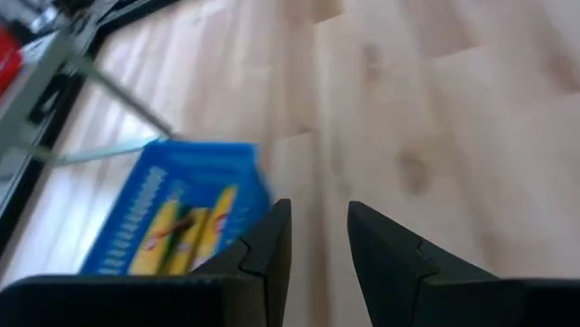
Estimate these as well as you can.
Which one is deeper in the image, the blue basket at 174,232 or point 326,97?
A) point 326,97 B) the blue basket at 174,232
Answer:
A) point 326,97
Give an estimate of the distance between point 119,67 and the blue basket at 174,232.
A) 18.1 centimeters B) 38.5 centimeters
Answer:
B) 38.5 centimeters
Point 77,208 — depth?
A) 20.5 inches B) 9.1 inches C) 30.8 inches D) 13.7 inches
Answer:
D) 13.7 inches
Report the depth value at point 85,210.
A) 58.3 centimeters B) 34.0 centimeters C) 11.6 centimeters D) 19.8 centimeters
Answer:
B) 34.0 centimeters
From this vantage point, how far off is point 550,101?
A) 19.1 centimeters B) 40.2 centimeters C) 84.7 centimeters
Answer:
A) 19.1 centimeters
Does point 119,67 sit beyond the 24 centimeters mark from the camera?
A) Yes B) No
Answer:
A) Yes
